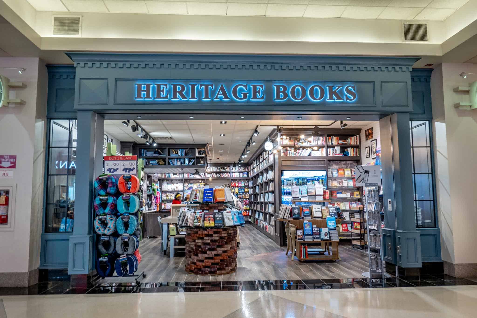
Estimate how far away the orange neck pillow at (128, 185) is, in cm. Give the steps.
Edges: (117, 184), (139, 184)
Real span ≈ 34.6 cm
Apparent span = 139 - 117 = 22 px
Focal length ≈ 330 px
Distance = focal length × real span / apparent span = 330 × 34.6 / 22 = 519.0 cm
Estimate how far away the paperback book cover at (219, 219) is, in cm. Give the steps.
Edges: (218, 211), (219, 227)
Real span ≈ 26.8 cm
Apparent span = √((219 - 218)² + (227 - 211)²) = 16 px
Distance = focal length × real span / apparent span = 330 × 26.8 / 16 = 552.8 cm
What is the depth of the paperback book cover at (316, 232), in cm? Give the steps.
Edges: (315, 225), (316, 239)
Real span ≈ 30.3 cm
Apparent span = √((316 - 315)² + (239 - 225)²) = 14 px
Distance = focal length × real span / apparent span = 330 × 30.3 / 14 = 714.2 cm
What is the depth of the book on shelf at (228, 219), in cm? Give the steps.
Edges: (227, 211), (229, 226)
Real span ≈ 26.9 cm
Apparent span = √((229 - 227)² + (226 - 211)²) = 15 px
Distance = focal length × real span / apparent span = 330 × 26.9 / 15 = 591.8 cm
